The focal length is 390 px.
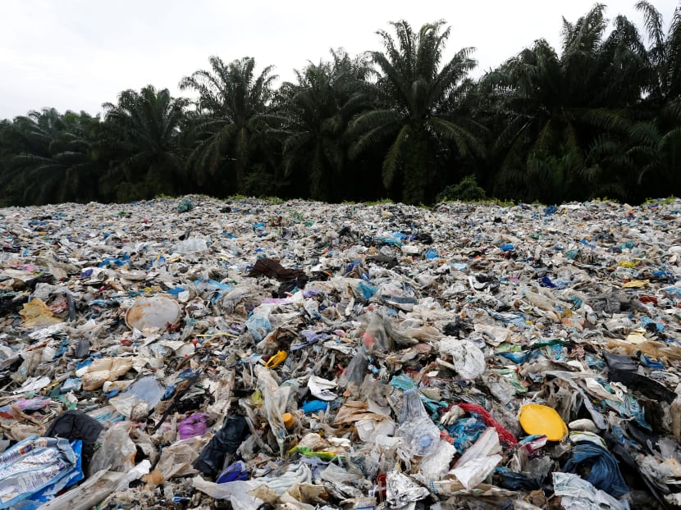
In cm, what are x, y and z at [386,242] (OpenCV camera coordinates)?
(73, -20, 633)

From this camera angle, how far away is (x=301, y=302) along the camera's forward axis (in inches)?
147

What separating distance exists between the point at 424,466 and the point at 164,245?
588 centimetres

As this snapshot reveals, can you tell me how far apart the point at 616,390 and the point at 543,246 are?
403 centimetres

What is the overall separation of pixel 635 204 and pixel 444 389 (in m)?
13.1

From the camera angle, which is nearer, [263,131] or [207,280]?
[207,280]

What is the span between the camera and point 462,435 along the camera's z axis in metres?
2.03

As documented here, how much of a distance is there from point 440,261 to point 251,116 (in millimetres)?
14041

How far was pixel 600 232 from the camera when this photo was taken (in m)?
6.54

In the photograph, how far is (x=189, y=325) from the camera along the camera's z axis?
3.54 meters

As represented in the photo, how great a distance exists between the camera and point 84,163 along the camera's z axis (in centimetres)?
2309

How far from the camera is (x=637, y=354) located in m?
2.67

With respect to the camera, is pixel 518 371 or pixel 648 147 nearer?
pixel 518 371

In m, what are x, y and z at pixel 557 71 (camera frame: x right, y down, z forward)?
(7.10, -6.00, 12.90)

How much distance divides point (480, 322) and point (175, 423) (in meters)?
2.46

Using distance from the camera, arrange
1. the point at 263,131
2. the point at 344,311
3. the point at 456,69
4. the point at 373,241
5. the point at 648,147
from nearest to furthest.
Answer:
the point at 344,311 → the point at 373,241 → the point at 648,147 → the point at 456,69 → the point at 263,131

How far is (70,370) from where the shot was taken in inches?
115

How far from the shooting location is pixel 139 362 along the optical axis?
292cm

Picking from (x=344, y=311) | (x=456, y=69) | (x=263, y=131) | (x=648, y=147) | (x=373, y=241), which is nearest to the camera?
(x=344, y=311)

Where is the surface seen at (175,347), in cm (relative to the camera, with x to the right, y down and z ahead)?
(-132, 74, 315)

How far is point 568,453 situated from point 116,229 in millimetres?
8791

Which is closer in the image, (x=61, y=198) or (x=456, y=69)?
(x=456, y=69)

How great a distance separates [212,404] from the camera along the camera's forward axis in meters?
2.46
